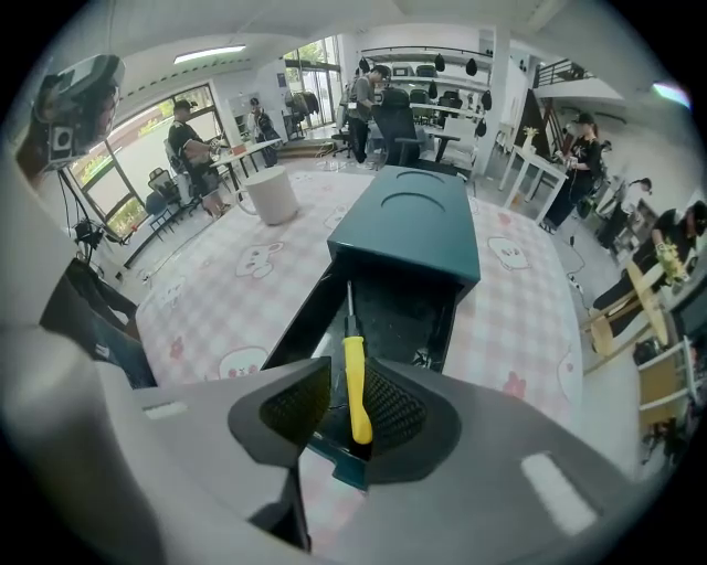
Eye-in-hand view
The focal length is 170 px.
distance camera the surface at [360, 190]
Answer in inches. Round it. 14
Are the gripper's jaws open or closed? Slightly open.
Are the camera and the teal container @ [419, 226] separated by more than 10 inches? Write 1 for yes and 0 for no. 0
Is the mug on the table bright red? No, it's white.
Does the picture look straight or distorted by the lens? Distorted, with a strong fisheye curve.
distance from camera to the surface at [397, 157]? Answer in inches. Round it. 48
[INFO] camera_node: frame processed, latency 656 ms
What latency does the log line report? The log line reports a latency of 656 ms.
